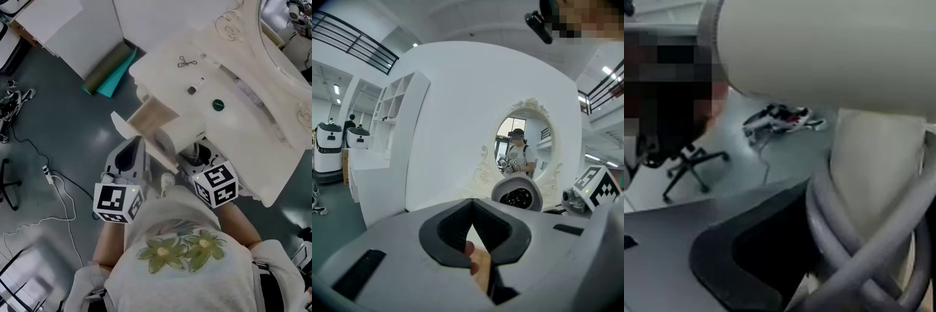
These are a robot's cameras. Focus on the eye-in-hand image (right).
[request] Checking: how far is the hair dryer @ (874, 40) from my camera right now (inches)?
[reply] 2.2
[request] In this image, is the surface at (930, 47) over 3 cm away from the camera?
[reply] yes
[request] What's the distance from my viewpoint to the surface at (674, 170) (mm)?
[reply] 2151
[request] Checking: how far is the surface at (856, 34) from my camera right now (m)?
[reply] 0.059
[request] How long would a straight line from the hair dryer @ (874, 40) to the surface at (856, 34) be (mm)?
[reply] 6
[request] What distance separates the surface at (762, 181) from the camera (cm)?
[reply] 179.6
